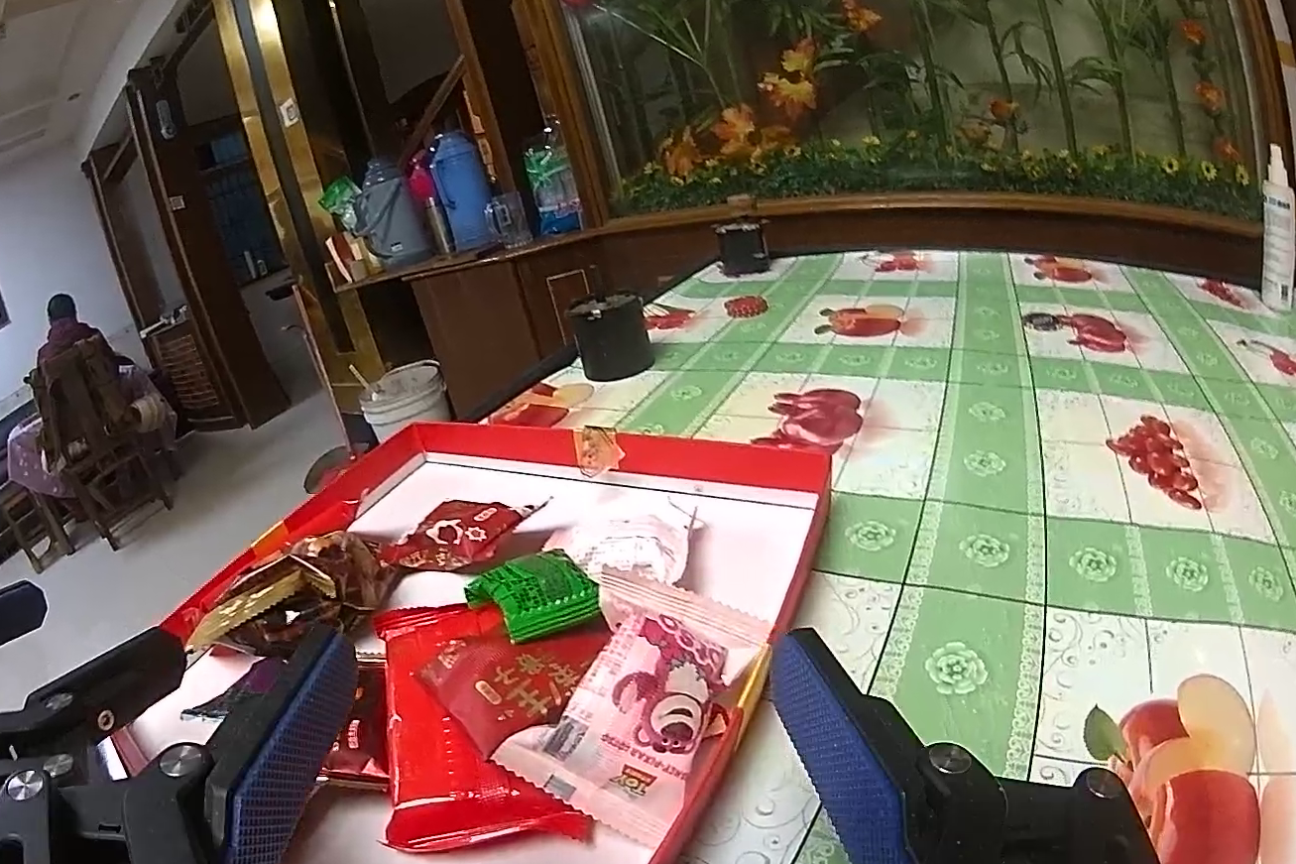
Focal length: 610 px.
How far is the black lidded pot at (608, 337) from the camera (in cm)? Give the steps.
True span ≈ 5.6 cm
Edges: (576, 347), (646, 328)
Span in the image = √((646 - 576)² + (347 - 328)²) = 73 px
Distance from the camera = focal length · true span / span in the image = 610 · 5.6 / 73 = 46.8 cm
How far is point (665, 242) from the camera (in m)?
1.432
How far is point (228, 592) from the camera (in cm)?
22.1
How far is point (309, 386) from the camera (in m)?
3.943
